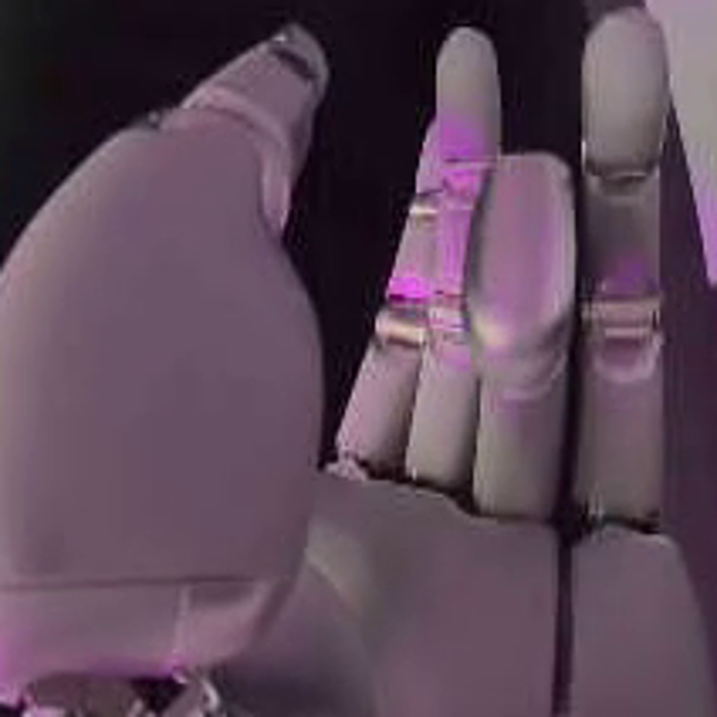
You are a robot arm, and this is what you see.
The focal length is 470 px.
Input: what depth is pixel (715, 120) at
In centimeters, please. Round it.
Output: 17 cm.
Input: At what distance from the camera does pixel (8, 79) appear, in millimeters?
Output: 841 mm.
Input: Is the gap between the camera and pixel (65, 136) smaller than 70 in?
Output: Yes.
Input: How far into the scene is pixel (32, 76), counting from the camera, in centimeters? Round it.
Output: 82 cm.
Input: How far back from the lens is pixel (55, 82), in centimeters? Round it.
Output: 80 cm.
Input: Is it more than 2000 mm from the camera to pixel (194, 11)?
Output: No.
